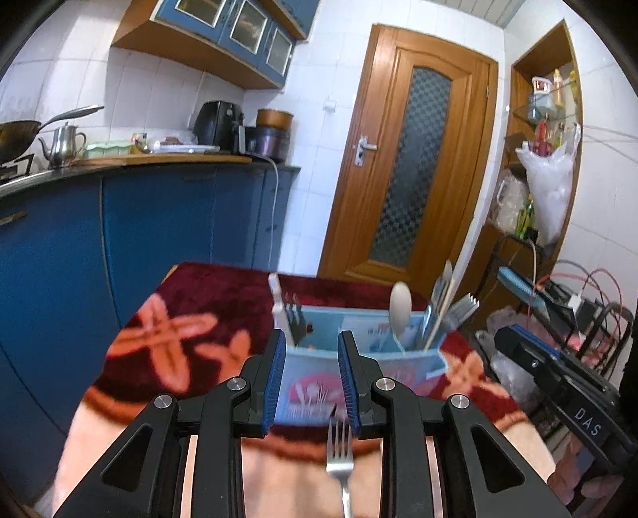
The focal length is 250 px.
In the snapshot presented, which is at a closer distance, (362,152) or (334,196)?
(362,152)

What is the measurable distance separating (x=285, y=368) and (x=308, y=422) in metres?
0.08

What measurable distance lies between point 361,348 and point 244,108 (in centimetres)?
176.3

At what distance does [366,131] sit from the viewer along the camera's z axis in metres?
1.25

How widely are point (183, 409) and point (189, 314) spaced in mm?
293

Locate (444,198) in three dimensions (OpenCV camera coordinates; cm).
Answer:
(74.2, -36.6, 130.8)

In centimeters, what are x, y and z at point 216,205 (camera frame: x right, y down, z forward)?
(-38.7, -20.9, 86.7)

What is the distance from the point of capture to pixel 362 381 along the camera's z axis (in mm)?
79

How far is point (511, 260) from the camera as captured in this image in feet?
2.09

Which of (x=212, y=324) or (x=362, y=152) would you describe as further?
(x=362, y=152)

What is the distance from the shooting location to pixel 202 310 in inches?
13.10

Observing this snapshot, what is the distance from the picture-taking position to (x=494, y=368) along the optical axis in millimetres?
390

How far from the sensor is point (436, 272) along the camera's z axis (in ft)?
4.75

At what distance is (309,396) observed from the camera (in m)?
0.19

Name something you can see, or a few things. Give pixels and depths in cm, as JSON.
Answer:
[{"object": "light blue utensil caddy", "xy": [311, 369], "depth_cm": 17.7}, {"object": "wooden door", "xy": [407, 159], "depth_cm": 127.8}, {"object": "metal fork", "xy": [339, 451], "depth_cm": 18.0}, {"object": "white spoon", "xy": [400, 305], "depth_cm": 24.3}, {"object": "red cloth", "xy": [207, 303], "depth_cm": 35.0}]

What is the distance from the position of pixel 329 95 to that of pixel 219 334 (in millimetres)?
1522

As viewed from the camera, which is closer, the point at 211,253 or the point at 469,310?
the point at 469,310

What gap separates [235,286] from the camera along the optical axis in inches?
16.49
